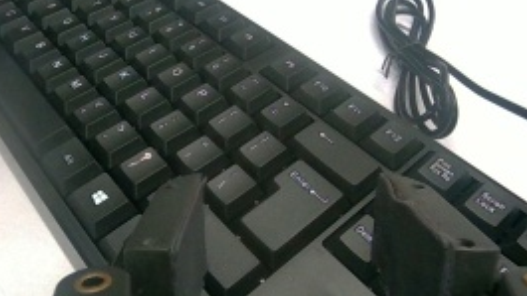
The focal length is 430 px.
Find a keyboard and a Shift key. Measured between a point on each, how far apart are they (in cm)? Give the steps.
Keyboard: pixel (136, 88), depth ≈ 18.5 cm
Shift key: pixel (283, 223), depth ≈ 14.1 cm
Difference across the image ≈ 8.1 cm
Depth difference = 18.5 - 14.1 = 4.4 cm
Total distance = √(difference across the image² + depth difference²) = √(8.1² + 4.4²) = 9.2 cm
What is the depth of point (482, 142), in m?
0.19
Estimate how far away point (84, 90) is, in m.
0.18
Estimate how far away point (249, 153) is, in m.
0.16
